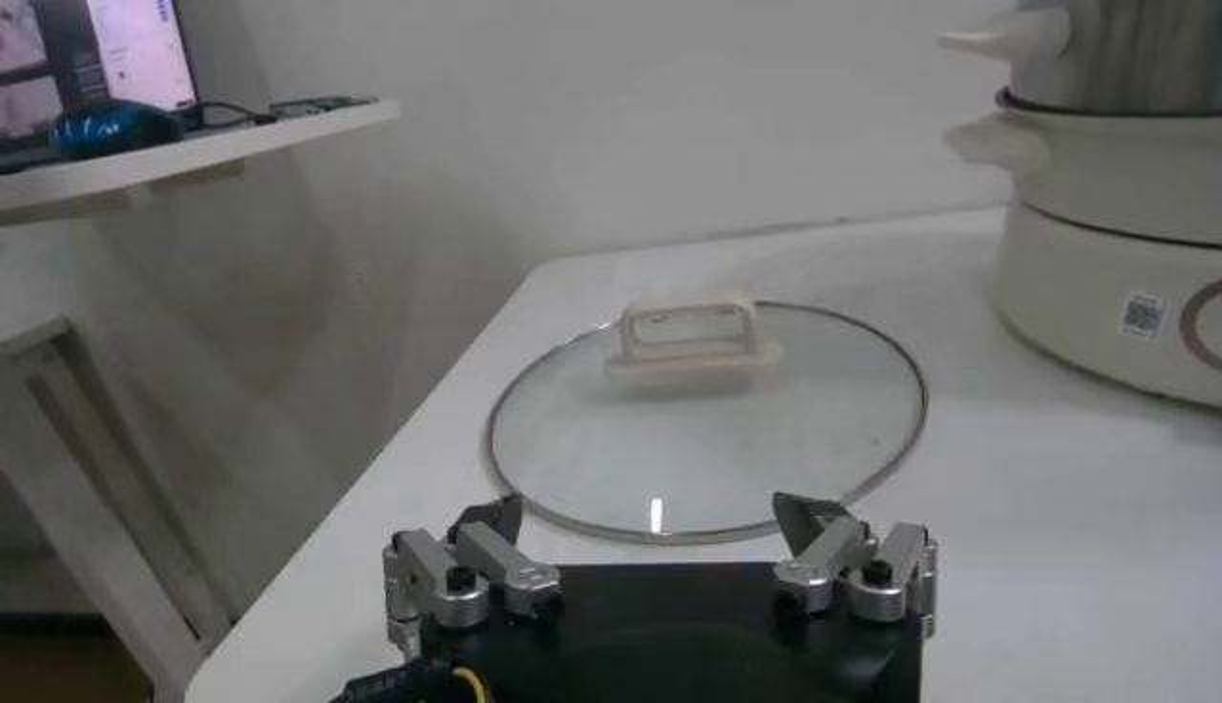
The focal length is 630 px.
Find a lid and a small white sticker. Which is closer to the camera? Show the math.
Lid: pixel (715, 404), depth ≈ 40.7 cm
Small white sticker: pixel (1142, 314), depth ≈ 32.0 cm
Depths: 32.0 < 40.7
Closer: small white sticker
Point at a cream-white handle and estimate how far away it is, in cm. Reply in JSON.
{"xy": [995, 142], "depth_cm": 36.7}
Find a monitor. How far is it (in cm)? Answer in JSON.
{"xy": [86, 50], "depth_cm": 69.3}
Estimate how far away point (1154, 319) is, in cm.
31.6
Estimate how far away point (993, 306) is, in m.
0.465
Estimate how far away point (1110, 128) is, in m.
0.305
